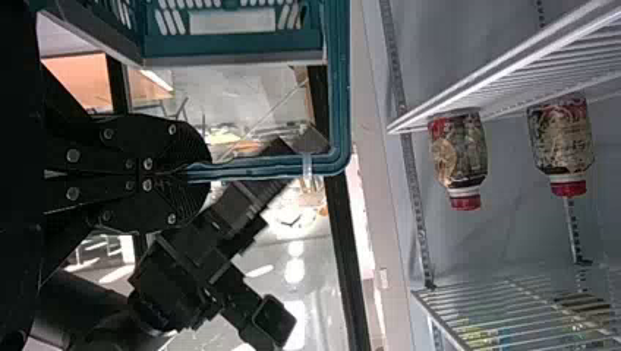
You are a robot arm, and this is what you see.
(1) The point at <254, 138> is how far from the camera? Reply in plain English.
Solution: It's roughly 1.39 meters from the lens.
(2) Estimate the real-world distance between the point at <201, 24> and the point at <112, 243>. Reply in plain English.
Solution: 1.33 meters
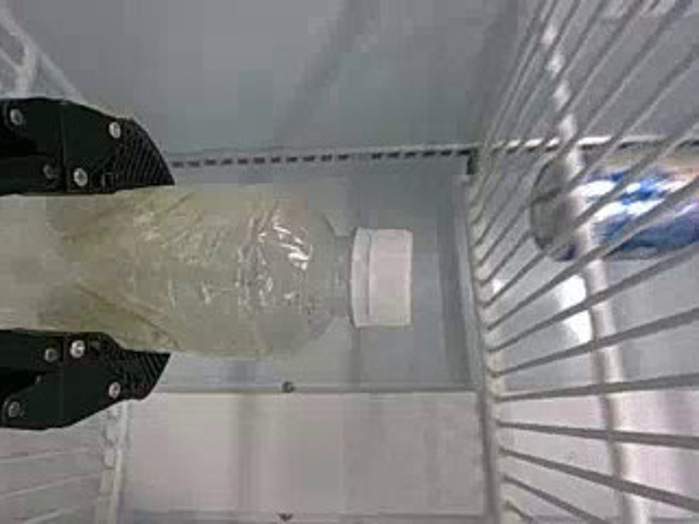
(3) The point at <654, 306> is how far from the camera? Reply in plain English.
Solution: It's roughly 0.39 meters from the lens.
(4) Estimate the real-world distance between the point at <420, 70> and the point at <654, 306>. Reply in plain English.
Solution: 0.27 meters
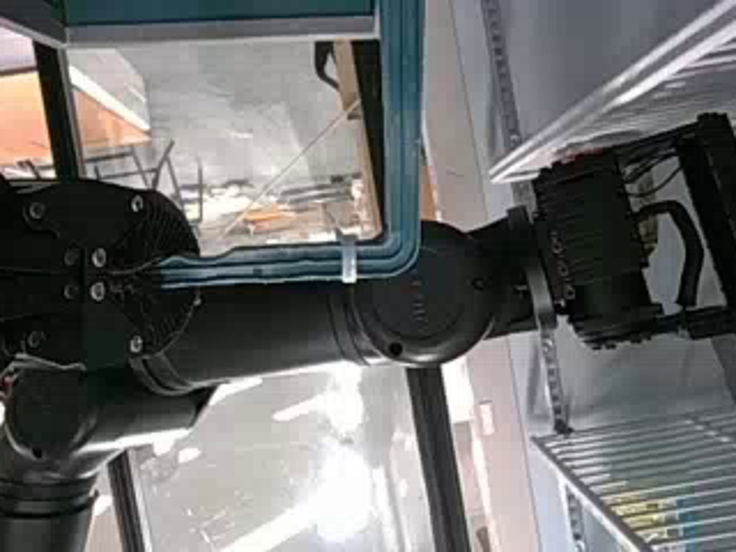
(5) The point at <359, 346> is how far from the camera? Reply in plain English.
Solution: It's roughly 0.25 meters from the lens.
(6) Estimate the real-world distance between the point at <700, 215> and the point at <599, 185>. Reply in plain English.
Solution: 0.06 meters
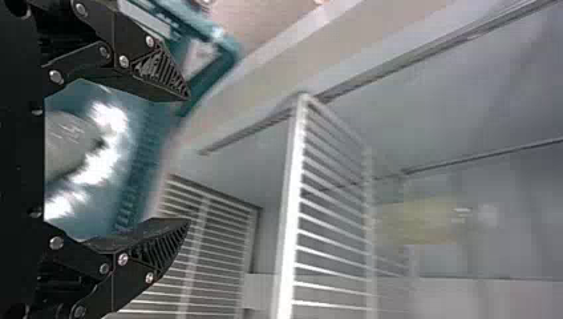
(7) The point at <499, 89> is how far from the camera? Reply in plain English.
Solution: It's roughly 0.34 meters from the lens.
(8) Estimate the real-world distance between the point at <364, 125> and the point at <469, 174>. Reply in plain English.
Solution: 0.24 meters
